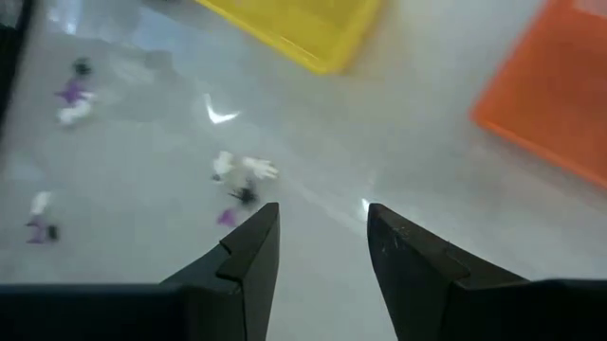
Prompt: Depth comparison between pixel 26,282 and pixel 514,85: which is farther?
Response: pixel 26,282

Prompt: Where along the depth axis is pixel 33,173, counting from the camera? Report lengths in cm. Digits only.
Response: 46.9

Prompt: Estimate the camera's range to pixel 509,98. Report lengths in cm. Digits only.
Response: 22.4

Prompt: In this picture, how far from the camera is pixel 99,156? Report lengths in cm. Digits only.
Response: 40.6

